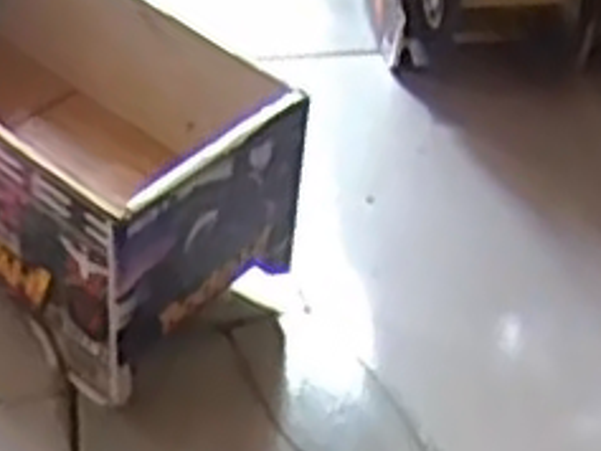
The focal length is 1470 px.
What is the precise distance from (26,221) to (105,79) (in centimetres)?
13.7

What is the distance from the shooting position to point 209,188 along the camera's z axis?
70.4 cm

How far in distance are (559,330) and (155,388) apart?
22.6 cm

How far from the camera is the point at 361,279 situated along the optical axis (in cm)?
83.0

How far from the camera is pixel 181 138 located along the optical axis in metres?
0.817

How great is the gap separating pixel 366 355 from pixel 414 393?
3.3 centimetres

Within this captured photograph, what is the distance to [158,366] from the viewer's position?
2.565ft

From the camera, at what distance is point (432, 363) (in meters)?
0.793

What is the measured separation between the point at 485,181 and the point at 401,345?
0.557ft

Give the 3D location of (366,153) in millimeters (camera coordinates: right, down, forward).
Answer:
(42, -46, 938)

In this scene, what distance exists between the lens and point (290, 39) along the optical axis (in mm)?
1094

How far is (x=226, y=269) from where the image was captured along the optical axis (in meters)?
0.752

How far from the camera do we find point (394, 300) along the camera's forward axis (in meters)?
0.821

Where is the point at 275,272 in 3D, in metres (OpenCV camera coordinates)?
(-0.015, 0.027, 0.833)

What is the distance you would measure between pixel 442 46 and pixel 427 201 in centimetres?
11.5

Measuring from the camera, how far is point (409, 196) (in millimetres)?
898

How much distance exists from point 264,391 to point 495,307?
0.143 m

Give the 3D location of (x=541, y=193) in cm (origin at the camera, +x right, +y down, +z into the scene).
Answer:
(15.2, -2.0, 93.2)
